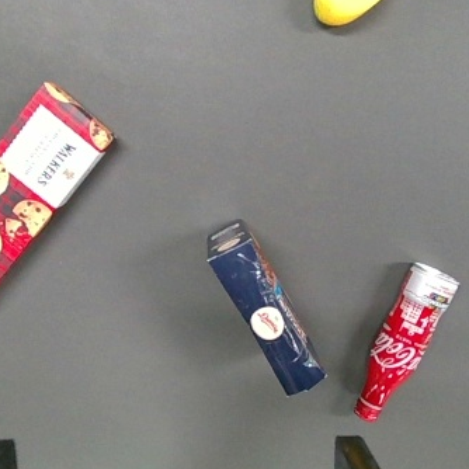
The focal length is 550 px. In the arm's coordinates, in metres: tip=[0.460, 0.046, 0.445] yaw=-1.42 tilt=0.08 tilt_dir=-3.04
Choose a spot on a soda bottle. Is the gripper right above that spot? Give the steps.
Soda bottle: at (402, 341)
Spot straight below the gripper: (198, 219)
Gap right in the picture ≈ 0.199 m
Gap up in the picture ≈ -0.114 m
Picture right, in the arm's axes = (cos(yaw), sin(yaw)) = (cos(-1.42), sin(-1.42)) = (0.150, -0.989)
Picture up, in the arm's axes = (-sin(yaw), cos(yaw)) = (0.989, 0.150)
Move = gap right × picture right + gap up × picture up = 0.199 × (0.150, -0.989) + (-0.114) × (0.989, 0.150) = (-0.083, -0.214) m
Target = tip + move = (0.460, 0.046) + (-0.083, -0.214) = (0.377, -0.168) m
Distance to move = √((-0.083)² + (-0.214)²) = 0.230 m
Lined up (within 0.02 m)? 0.230 ≥ 0.02, so no
